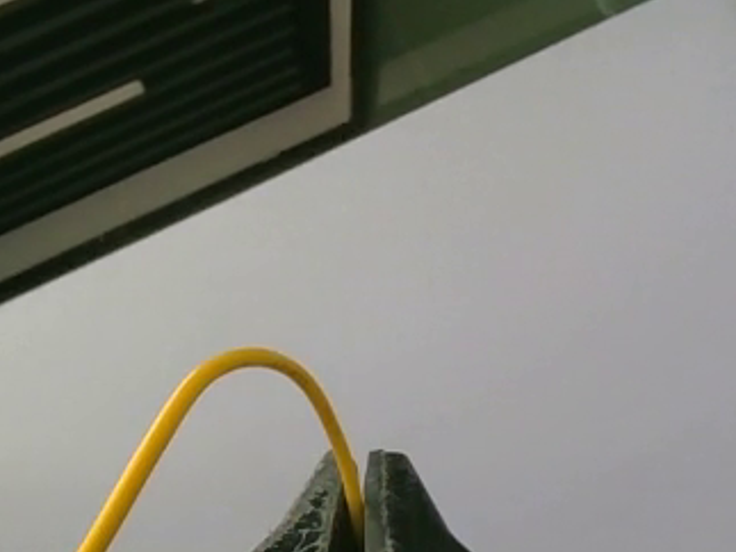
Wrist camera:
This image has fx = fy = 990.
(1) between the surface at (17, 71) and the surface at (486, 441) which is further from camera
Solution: The surface at (17, 71)
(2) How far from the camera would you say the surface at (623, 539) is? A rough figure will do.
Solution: About 781mm
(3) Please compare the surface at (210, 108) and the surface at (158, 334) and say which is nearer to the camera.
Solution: The surface at (158, 334)
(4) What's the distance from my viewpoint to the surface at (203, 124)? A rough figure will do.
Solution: About 3242mm
